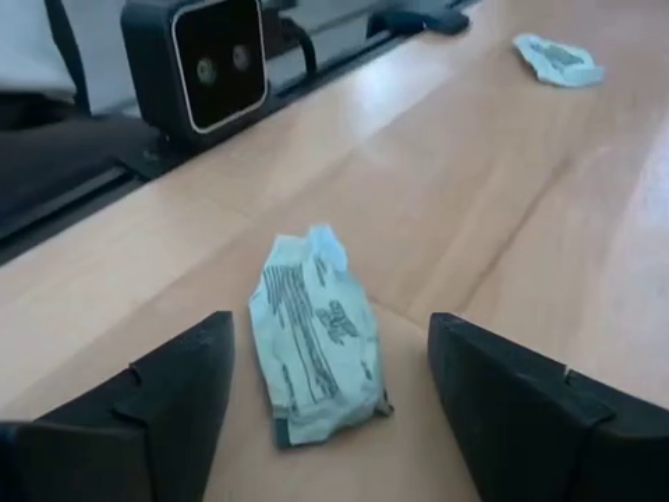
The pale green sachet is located 0.2 in from the end effector's fingertips.
